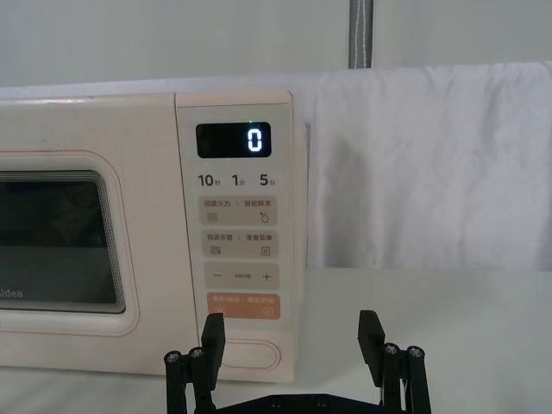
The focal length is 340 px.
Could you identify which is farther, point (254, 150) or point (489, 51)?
point (489, 51)

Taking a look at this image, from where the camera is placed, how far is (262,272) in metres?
0.261

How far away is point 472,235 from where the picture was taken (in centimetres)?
58.0

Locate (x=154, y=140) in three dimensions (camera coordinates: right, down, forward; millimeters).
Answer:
(-86, -49, 240)

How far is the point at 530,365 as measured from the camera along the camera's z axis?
323 millimetres

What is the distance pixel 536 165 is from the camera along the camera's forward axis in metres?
0.540

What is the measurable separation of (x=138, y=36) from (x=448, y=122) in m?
0.609

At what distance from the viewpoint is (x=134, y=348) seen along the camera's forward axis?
295 millimetres

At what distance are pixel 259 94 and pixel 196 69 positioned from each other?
0.519m

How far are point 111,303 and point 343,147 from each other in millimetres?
419

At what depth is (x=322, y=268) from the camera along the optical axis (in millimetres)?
523

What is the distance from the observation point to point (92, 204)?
0.264 m

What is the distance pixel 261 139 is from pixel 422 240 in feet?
1.506

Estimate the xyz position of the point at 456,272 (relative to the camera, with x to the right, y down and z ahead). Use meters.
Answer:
(0.271, 0.096, 0.504)

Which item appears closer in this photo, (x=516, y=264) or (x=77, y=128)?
(x=77, y=128)

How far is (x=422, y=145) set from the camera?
0.554m

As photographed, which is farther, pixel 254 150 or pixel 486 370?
pixel 486 370
